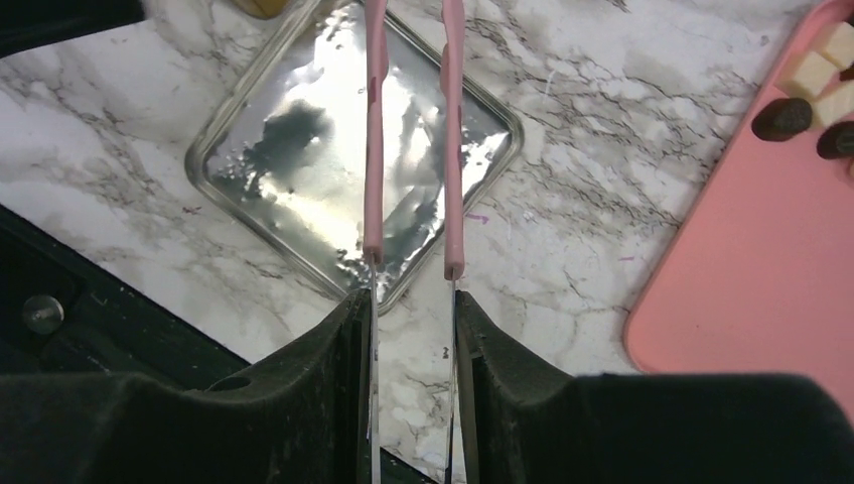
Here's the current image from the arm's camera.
Is the strip of image to the left of the dark chocolate at (784, 120) narrower than the strip to its right?
Answer: No
Suppose the image is mirrored so that its left and right trade places. Is the dark chocolate at (784, 120) then on the right or left side?
Answer: Left
